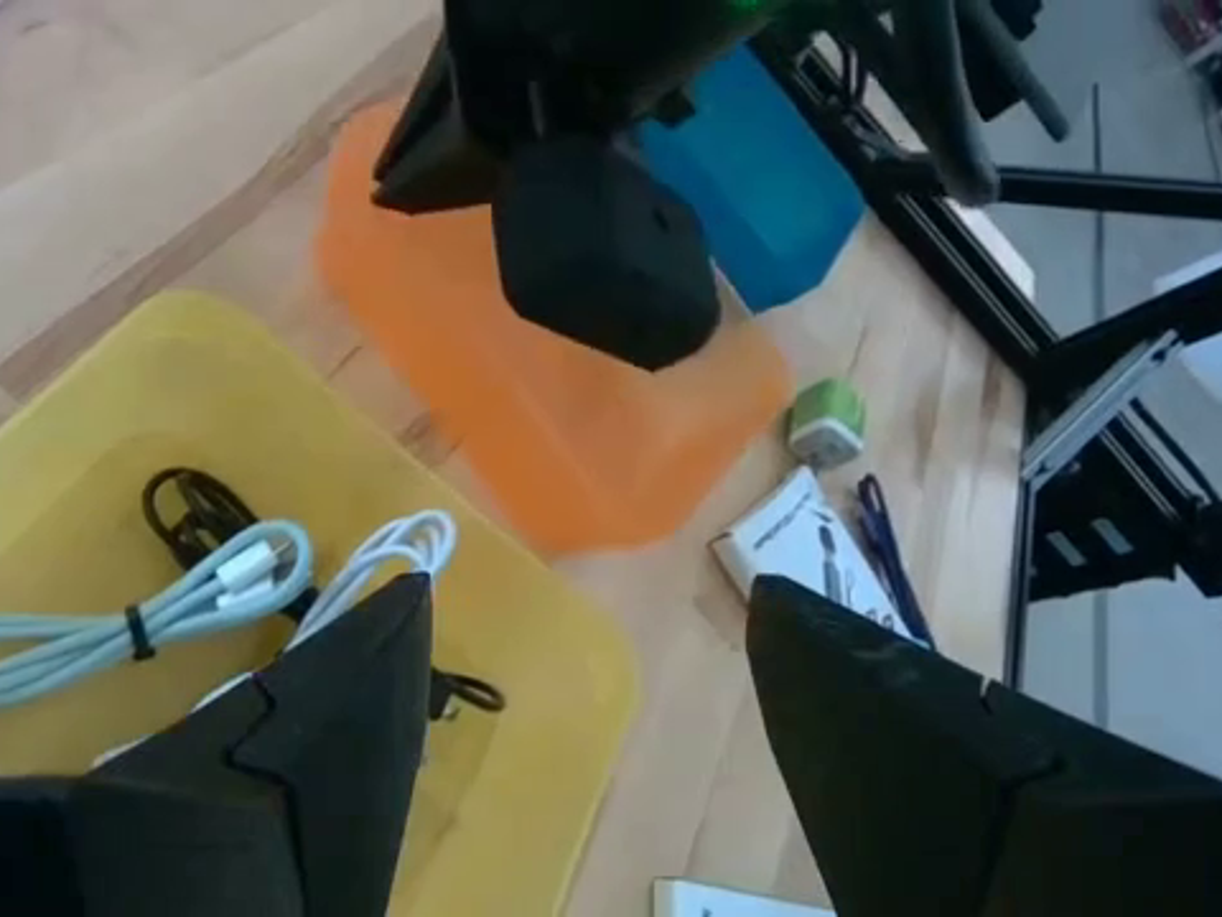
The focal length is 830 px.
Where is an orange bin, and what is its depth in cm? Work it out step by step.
Position in the image: (604, 441)
Opposite edges: (322, 237), (717, 479)
Size in pixels = √((717 - 322)² + (479 - 237)²) = 463 px
True size ≈ 21.7 cm
Depth = focal length × true size / size in pixels = 830 × 21.7 / 463 = 38.9 cm
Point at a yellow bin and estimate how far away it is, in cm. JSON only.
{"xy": [21, 538], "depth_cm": 24.0}
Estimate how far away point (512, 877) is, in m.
0.26
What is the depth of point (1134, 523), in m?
0.74
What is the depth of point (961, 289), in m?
0.66
